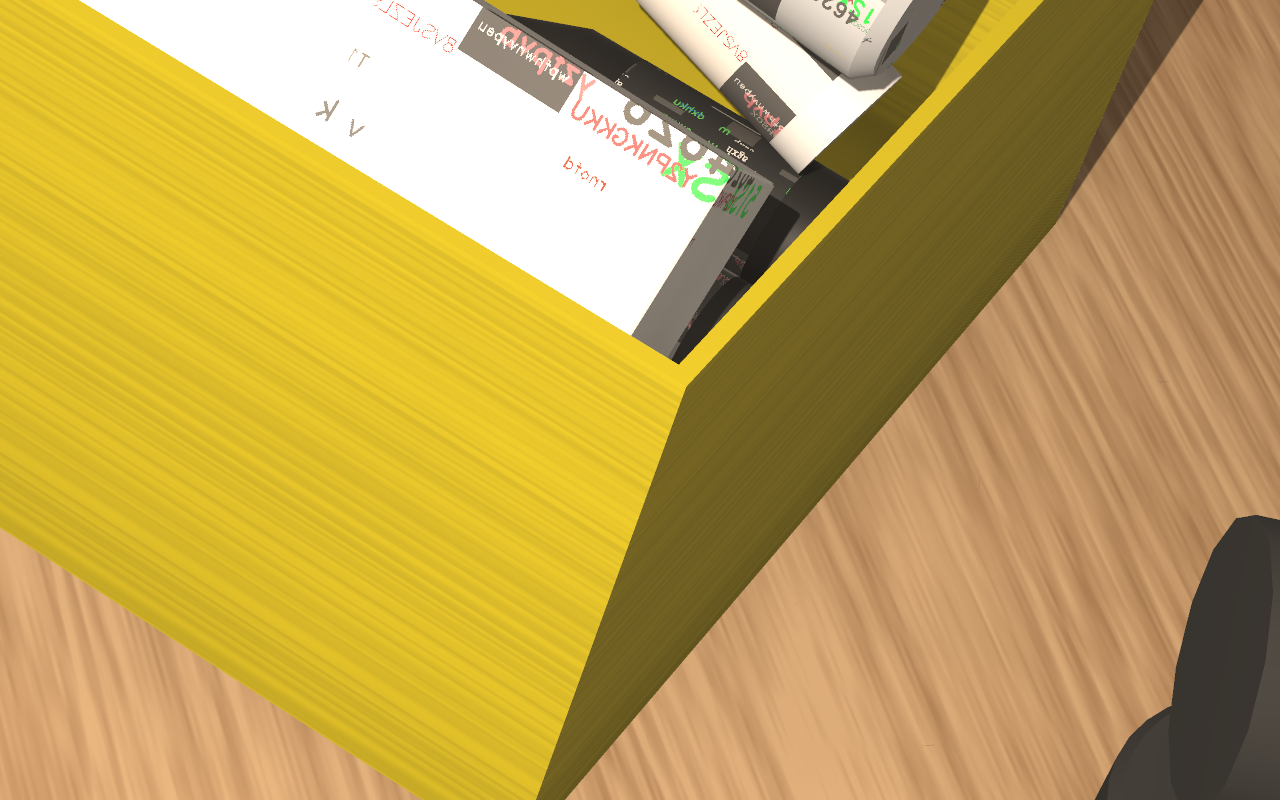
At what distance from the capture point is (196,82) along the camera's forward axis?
1.185 m

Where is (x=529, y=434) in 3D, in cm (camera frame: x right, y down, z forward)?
(-3.2, 1.0, 119.2)

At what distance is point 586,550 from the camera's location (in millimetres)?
1206

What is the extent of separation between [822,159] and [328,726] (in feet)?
1.181

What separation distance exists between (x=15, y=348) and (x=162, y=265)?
0.081 meters

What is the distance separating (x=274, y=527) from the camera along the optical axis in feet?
4.177

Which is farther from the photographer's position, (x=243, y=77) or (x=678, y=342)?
(x=678, y=342)

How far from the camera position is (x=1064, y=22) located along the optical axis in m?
1.361

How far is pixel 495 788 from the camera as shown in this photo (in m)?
1.287

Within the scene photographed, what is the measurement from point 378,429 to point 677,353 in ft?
0.689

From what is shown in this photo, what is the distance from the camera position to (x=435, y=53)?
50.74 inches

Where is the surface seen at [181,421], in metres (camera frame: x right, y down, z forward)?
(-0.141, 0.007, 1.268)

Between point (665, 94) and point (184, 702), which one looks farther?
point (665, 94)

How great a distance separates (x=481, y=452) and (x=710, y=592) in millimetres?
169

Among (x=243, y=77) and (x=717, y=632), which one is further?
(x=717, y=632)

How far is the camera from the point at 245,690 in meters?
1.322

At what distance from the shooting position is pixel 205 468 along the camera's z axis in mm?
1274
